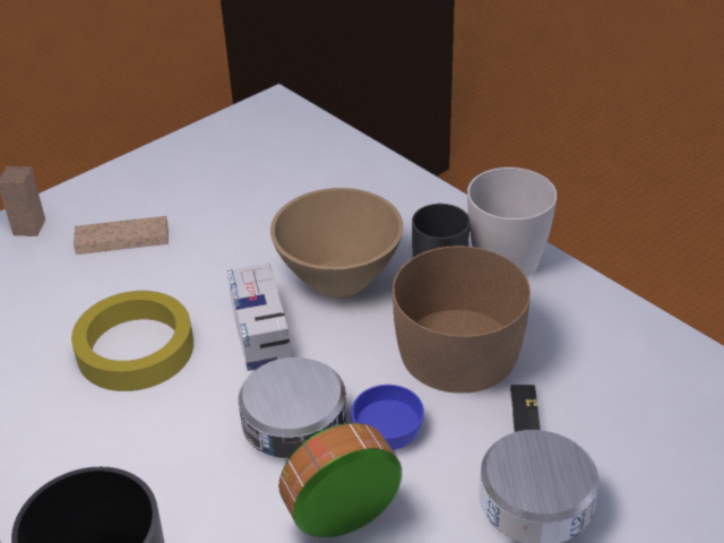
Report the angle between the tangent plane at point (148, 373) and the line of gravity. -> 0 degrees
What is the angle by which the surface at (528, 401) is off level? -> 0 degrees
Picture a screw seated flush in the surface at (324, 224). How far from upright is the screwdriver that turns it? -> 61 degrees
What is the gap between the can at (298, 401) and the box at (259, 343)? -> 24 millimeters
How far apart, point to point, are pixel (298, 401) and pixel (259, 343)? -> 79 millimeters
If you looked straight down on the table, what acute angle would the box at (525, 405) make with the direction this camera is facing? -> 4 degrees
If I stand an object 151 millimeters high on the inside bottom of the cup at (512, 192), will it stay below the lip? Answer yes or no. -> no
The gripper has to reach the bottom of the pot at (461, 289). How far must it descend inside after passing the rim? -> 68 millimeters
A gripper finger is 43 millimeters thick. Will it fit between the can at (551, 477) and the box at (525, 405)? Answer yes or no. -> no
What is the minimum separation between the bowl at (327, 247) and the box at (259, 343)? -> 11 millimeters
